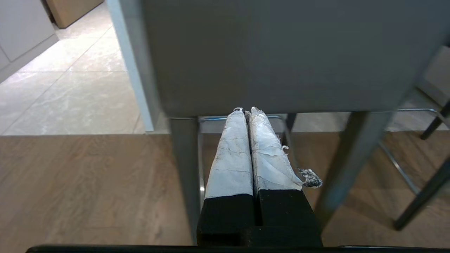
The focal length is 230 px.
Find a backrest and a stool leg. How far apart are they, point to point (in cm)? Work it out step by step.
Backrest: at (278, 55), depth ≈ 28.3 cm
Stool leg: at (427, 195), depth ≈ 63.0 cm
Difference across the image ≈ 56.5 cm
Depth difference = 63.0 - 28.3 = 34.7 cm
Total distance = √(difference across the image² + depth difference²) = √(56.5² + 34.7²) = 66.3 cm
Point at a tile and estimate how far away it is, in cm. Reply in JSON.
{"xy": [86, 105], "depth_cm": 120.7}
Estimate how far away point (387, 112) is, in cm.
36.6
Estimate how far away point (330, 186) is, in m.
0.519
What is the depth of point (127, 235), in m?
0.734
